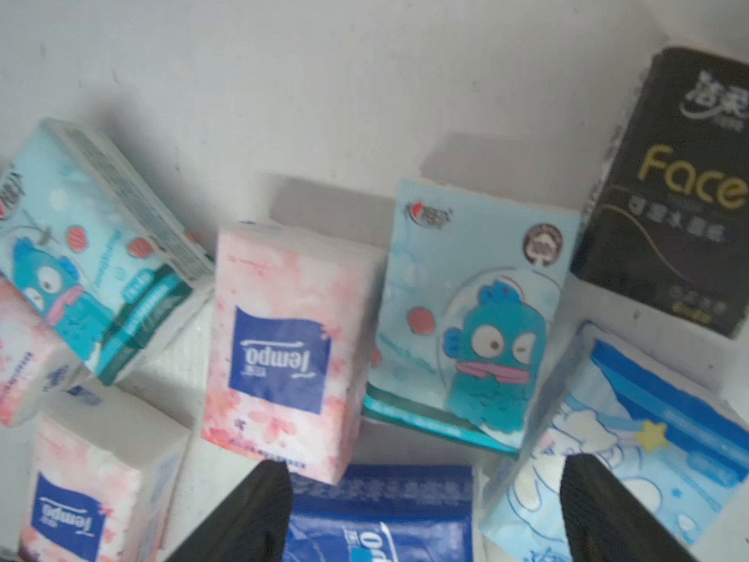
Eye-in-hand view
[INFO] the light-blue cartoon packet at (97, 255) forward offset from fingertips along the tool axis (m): 0.04
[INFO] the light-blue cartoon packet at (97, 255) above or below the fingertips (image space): above
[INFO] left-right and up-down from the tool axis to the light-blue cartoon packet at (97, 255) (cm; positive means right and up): [-10, 3]
